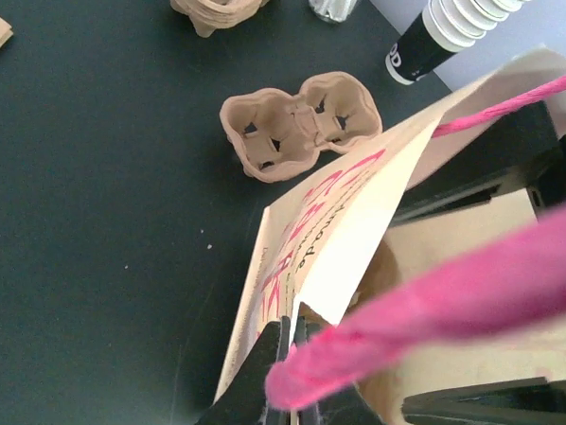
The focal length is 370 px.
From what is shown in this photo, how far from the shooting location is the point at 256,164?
0.427m

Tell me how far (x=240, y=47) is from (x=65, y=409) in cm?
42.5

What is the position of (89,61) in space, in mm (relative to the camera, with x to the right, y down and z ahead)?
(-201, -158, 387)

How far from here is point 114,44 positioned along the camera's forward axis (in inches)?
15.92

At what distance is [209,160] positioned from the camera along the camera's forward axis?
408 mm

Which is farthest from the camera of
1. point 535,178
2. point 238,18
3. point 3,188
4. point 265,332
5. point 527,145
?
point 238,18

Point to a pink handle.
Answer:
(441, 305)

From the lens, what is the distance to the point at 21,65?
14.07 inches

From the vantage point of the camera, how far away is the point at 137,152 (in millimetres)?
378

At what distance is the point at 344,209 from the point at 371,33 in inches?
22.94

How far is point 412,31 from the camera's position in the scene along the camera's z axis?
52.6 centimetres

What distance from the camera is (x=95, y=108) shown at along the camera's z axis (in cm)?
37.4

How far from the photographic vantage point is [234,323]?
0.366 meters

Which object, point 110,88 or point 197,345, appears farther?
point 110,88

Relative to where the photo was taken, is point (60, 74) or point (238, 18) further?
point (238, 18)

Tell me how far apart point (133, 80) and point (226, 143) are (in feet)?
0.386

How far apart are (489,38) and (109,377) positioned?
707mm

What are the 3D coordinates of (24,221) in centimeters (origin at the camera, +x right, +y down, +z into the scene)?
(-22.1, 0.8, 31.9)
